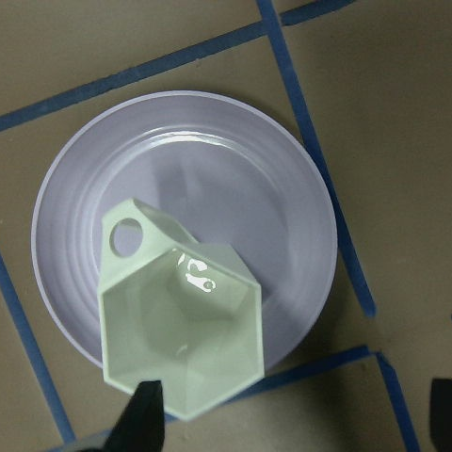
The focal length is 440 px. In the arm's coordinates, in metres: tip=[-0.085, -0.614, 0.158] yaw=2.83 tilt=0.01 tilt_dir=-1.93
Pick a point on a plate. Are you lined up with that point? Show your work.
Plate: at (272, 206)
Going straight down, the gripper lands at: (283, 290)
Error right in the picture ≈ -0.007 m
Error up in the picture ≈ 0.059 m
Picture right, in the arm's axes = (cos(yaw), sin(yaw)) = (cos(2.83), sin(2.83)) = (-0.952, 0.307)
Picture up, in the arm's axes = (-sin(yaw), cos(yaw)) = (-0.307, -0.952)
Move = error right * picture right + error up * picture up = -0.007 * (-0.952, 0.307) + 0.059 * (-0.307, -0.952) = (-0.011, -0.058) m
Goal = tip + move = (-0.085, -0.614) + (-0.011, -0.058) = (-0.096, -0.672) m
Distance to move = sqrt((-0.011)^2 + (-0.058)^2) = 0.059 m
Lined up (within 0.02 m)? 0.059 >= 0.02, so no
